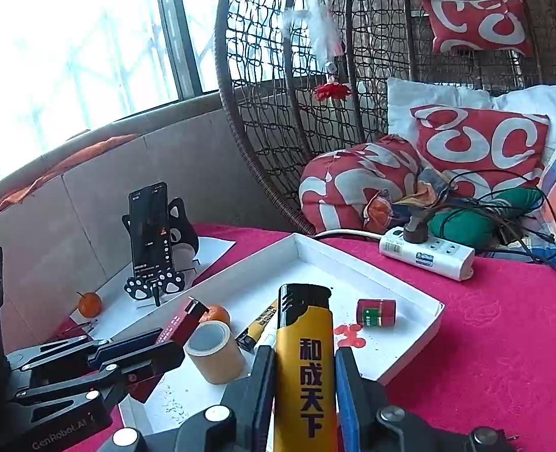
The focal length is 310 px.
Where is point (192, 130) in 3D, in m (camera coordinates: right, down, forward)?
(-0.207, -0.235, 0.711)

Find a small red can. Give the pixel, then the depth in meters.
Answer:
(375, 312), 0.299 meters

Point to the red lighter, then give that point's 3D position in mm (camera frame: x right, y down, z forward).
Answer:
[184,324], at (-62, 62, 190)

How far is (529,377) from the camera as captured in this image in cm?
19.2

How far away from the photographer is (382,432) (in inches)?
2.60

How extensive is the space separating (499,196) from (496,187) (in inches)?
3.26

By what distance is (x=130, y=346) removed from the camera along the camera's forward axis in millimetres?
180

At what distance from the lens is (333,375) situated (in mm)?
106

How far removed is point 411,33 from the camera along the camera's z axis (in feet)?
2.544

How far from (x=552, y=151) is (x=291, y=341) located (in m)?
0.834

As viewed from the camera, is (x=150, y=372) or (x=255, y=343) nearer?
(x=150, y=372)

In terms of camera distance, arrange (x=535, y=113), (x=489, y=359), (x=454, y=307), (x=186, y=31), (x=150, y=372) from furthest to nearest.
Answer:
(x=186, y=31)
(x=535, y=113)
(x=454, y=307)
(x=489, y=359)
(x=150, y=372)

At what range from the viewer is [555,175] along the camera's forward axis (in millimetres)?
446

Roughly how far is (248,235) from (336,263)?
0.231 metres

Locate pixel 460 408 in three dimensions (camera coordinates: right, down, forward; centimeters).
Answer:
(15.5, 15.1, 19.7)

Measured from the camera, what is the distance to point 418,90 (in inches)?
31.39

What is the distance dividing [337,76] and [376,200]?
1.114 ft

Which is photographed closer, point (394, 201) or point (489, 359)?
point (489, 359)

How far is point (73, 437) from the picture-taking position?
9.6 cm
